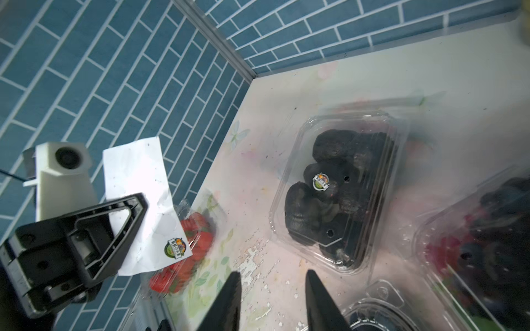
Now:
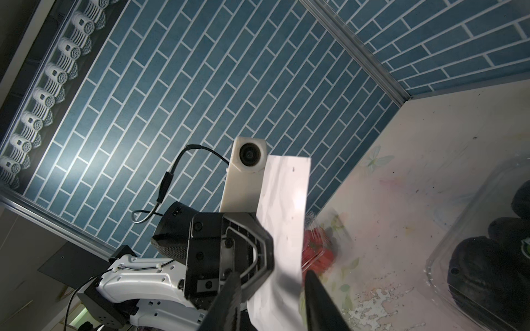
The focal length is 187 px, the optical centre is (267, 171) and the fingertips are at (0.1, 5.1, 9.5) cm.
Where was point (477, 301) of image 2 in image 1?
[298, 230]
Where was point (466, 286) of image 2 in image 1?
[292, 222]
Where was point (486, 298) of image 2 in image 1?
[302, 225]
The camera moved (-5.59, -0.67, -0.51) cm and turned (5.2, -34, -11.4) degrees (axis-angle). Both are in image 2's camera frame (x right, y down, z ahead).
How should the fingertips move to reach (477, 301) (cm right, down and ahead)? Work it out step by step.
In image 1: (298, 230)
Lens distortion: small
Without the rotation = (298, 230) rotated by (-5.2, 34, 11.4) degrees = (426, 294)
Disparity in x = 426 − 477 = -51 px
Pixels from centre = 426 − 267 = 159 px
Depth = (focal length × move right − pixels from centre × move ahead) / disparity = (187 × (-5.59) − 159 × (-0.51)) / (-51) = (-1045.33 − (-81.09)) / (-51) = -964.24 / (-51) = 18.9 cm
Right of the camera ≈ 21.5 cm
Down from the camera ≈ 12.3 cm
Offset = (right, down, depth) − fingertips = (21.5, 12.3, 18.9) − (0.1, 5.1, 9.5) = (21.4, 7.2, 9.4) cm
Between the fingers? no
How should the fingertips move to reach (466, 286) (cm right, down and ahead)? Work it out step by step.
In image 1: (292, 222)
Lens distortion: small
Without the rotation = (292, 222) rotated by (-5.2, 34, 11.4) degrees = (417, 279)
Disparity in x = 417 − 466 = -49 px
Pixels from centre = 417 − 267 = 150 px
Depth = (focal length × move right − pixels from centre × move ahead) / disparity = (187 × (-5.59) − 150 × (-0.51)) / (-49) = (-1045.33 − (-76.5)) / (-49) = -968.83 / (-49) = 19.8 cm
Right of the camera ≈ 21.2 cm
Down from the camera ≈ 11.4 cm
Offset = (right, down, depth) − fingertips = (21.2, 11.4, 19.8) − (0.1, 5.1, 9.5) = (21.1, 6.3, 10.3) cm
Between the fingers? no
